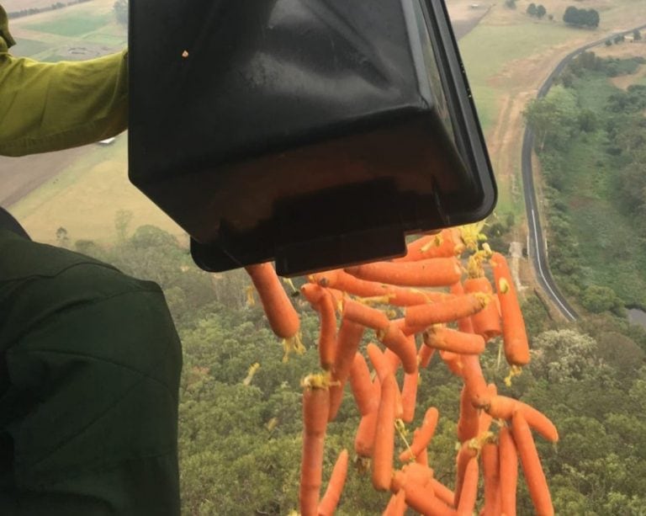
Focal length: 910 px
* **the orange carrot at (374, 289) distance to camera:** 126 cm
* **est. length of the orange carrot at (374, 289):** 19 cm
